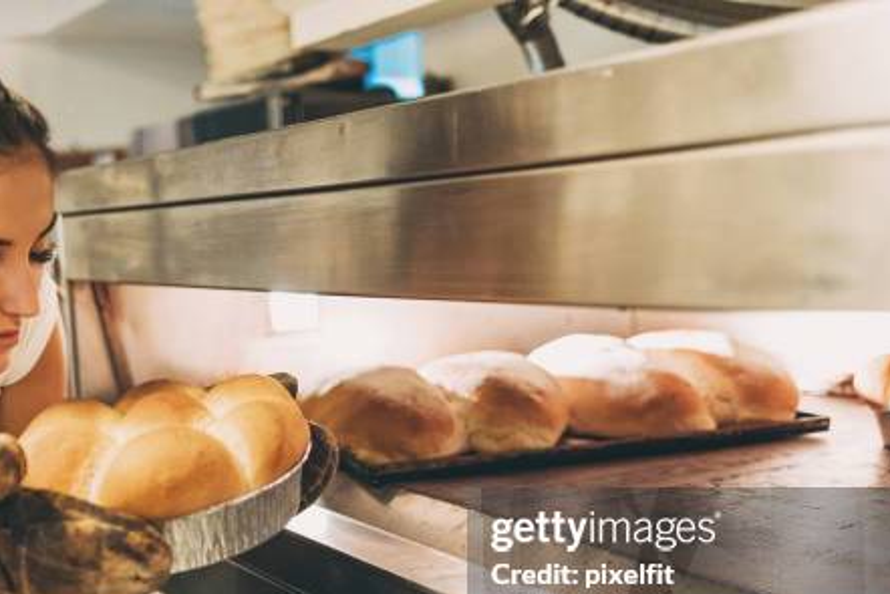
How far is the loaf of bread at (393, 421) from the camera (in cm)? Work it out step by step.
Opposite edges: (315, 423), (455, 402)
Real size: about 16.7 cm
Apparent size = sqrt((455 - 315)^2 + (423 - 402)^2) = 142 px
Focal length: about 1040 px
Depth = focal length * real size / apparent size = 1040 * 16.7 / 142 = 122.3 cm
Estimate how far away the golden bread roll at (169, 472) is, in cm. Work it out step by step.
Opposite edges: (91, 497), (231, 453)
Real size: about 11.3 cm
Apparent size = sqrt((231 - 91)^2 + (497 - 453)^2) = 147 px
Depth = focal length * real size / apparent size = 1040 * 11.3 / 147 = 79.9 cm
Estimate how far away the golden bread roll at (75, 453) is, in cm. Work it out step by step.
Opposite edges: (18, 440), (110, 440)
Real size: about 7.8 cm
Apparent size = 110 - 18 = 92 px
Depth = focal length * real size / apparent size = 1040 * 7.8 / 92 = 88.2 cm
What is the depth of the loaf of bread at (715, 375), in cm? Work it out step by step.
Opposite edges: (628, 338), (796, 413)
Real size: about 23.2 cm
Apparent size = sqrt((796 - 628)^2 + (413 - 338)^2) = 184 px
Depth = focal length * real size / apparent size = 1040 * 23.2 / 184 = 131.1 cm
